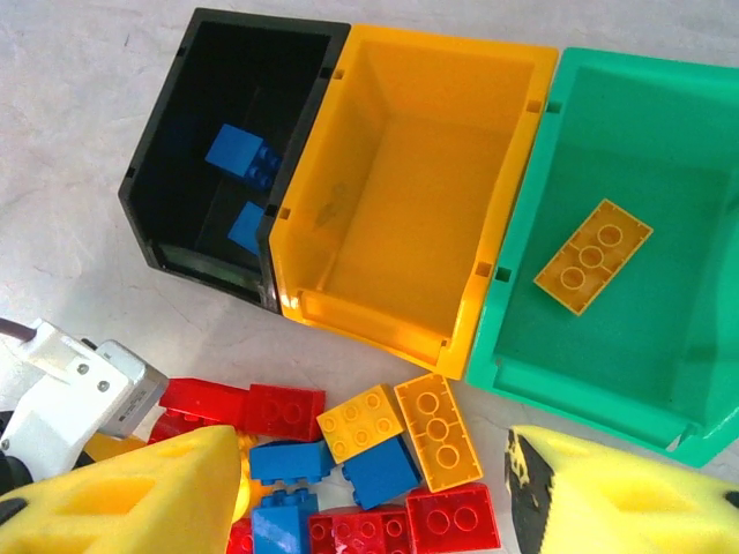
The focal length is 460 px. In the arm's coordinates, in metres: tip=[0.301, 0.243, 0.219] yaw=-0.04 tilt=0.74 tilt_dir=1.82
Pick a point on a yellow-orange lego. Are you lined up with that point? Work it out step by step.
Yellow-orange lego: at (595, 255)
Where the gripper would land if lowered vertically: (450, 410)
Offset right in the picture ≈ 0.088 m
Offset up in the picture ≈ 0.086 m
Picture right, in the arm's axes = (cos(yaw), sin(yaw)) = (cos(-0.04), sin(-0.04)) = (0.999, -0.040)
Picture up, in the arm's axes = (-sin(yaw), cos(yaw)) = (0.040, 0.999)
Move = offset right * picture right + offset up * picture up = 0.088 * (0.999, -0.040) + 0.086 * (0.040, 0.999) = (0.091, 0.082) m
Target = tip + move = (0.301, 0.243) + (0.091, 0.082) = (0.392, 0.325) m
Length of the move = sqrt(0.091^2 + 0.082^2) = 0.122 m
Lined up (within 0.02 m)? 0.122 >= 0.02, so no
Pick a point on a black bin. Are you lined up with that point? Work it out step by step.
Black bin: at (174, 139)
Where the gripper would land if lowered vertically: (450, 410)
Offset right in the picture ≈ -0.176 m
Offset up in the picture ≈ 0.184 m
Picture right, in the arm's axes = (cos(yaw), sin(yaw)) = (cos(-0.04), sin(-0.04)) = (0.999, -0.040)
Picture up, in the arm's axes = (-sin(yaw), cos(yaw)) = (0.040, 0.999)
Move = offset right * picture right + offset up * picture up = -0.176 * (0.999, -0.040) + 0.184 * (0.040, 0.999) = (-0.168, 0.191) m
Target = tip + move = (0.301, 0.243) + (-0.168, 0.191) = (0.133, 0.434) m
Length of the move = sqrt((-0.168)^2 + 0.191^2) = 0.254 m
Lined up (within 0.02 m)? 0.254 >= 0.02, so no
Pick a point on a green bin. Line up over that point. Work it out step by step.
Green bin: at (681, 151)
Where the gripper would land if lowered vertically: (450, 410)
Offset right in the picture ≈ 0.142 m
Offset up in the picture ≈ 0.145 m
Picture right, in the arm's axes = (cos(yaw), sin(yaw)) = (cos(-0.04), sin(-0.04)) = (0.999, -0.040)
Picture up, in the arm's axes = (-sin(yaw), cos(yaw)) = (0.040, 0.999)
Move = offset right * picture right + offset up * picture up = 0.142 * (0.999, -0.040) + 0.145 * (0.040, 0.999) = (0.148, 0.139) m
Target = tip + move = (0.301, 0.243) + (0.148, 0.139) = (0.449, 0.382) m
Length of the move = sqrt(0.148^2 + 0.139^2) = 0.203 m
Already lined up (within 0.02 m)? 0.203 >= 0.02, so no
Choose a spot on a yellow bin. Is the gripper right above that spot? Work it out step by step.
Yellow bin: at (348, 173)
Where the gripper would land if lowered vertically: (450, 410)
Offset right in the picture ≈ -0.056 m
Offset up in the picture ≈ 0.151 m
Picture right, in the arm's axes = (cos(yaw), sin(yaw)) = (cos(-0.04), sin(-0.04)) = (0.999, -0.040)
Picture up, in the arm's axes = (-sin(yaw), cos(yaw)) = (0.040, 0.999)
Move = offset right * picture right + offset up * picture up = -0.056 * (0.999, -0.040) + 0.151 * (0.040, 0.999) = (-0.050, 0.153) m
Target = tip + move = (0.301, 0.243) + (-0.050, 0.153) = (0.251, 0.396) m
Length of the move = sqrt((-0.050)^2 + 0.153^2) = 0.161 m
Lined up (within 0.02 m)? 0.161 >= 0.02, so no
